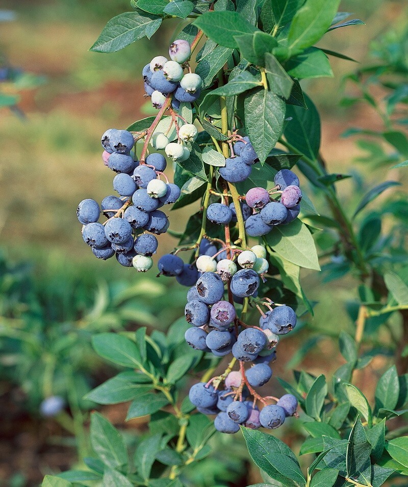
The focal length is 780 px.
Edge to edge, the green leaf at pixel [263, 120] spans 2 centimetres.
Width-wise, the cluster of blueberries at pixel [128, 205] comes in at 5 centimetres.
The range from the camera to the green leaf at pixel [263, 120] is 40 centimetres.
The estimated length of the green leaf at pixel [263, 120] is 4 centimetres.
